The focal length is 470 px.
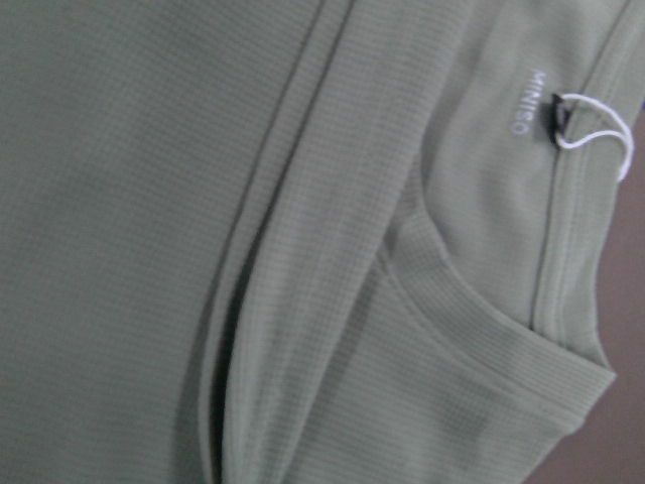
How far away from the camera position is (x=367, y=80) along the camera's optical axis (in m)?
0.146

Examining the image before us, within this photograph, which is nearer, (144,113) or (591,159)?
(144,113)

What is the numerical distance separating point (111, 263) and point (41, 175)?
30 mm

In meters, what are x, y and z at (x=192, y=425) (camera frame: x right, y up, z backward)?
(-0.039, -0.056, -0.140)

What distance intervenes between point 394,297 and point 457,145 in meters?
0.055

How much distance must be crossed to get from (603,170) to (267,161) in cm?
11.9

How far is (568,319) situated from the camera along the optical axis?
0.549 feet

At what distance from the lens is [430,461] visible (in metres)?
0.158

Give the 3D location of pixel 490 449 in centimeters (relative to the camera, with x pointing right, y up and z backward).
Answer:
(5.8, -7.2, -16.2)

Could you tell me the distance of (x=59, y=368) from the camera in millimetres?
132

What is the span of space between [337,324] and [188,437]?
56 millimetres

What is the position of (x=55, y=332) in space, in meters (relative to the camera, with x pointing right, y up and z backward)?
(-0.076, -0.026, -0.132)

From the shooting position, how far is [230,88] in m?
0.141

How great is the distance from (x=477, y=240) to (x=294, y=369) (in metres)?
0.074

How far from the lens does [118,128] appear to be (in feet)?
0.434

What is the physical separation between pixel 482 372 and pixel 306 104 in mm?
107

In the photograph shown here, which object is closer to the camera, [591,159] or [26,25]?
[26,25]

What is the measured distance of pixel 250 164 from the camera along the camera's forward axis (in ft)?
0.467

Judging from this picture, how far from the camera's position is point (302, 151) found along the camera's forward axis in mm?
145

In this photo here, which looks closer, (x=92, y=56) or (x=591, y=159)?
(x=92, y=56)

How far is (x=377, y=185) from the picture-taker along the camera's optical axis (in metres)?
0.150
